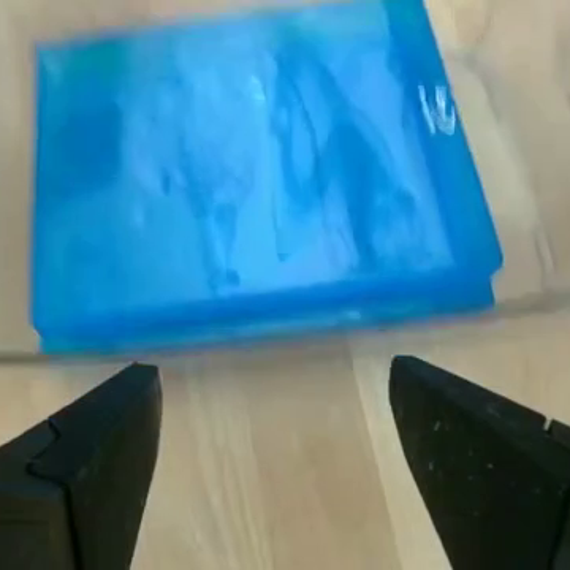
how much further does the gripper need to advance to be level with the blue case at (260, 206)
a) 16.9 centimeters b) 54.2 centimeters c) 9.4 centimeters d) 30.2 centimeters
c
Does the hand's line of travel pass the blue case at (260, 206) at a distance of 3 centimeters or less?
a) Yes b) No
a
